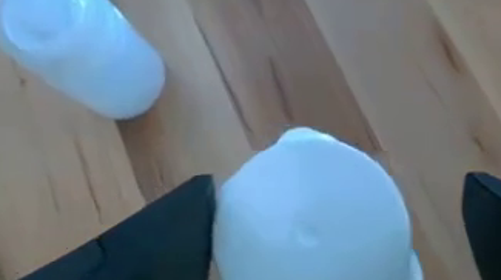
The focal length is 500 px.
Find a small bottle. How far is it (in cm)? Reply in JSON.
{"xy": [65, 33], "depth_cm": 14.1}
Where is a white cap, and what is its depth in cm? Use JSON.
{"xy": [318, 266], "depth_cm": 9.3}
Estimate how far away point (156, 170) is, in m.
0.188
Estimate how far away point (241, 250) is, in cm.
9.5
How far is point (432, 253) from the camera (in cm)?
17.2
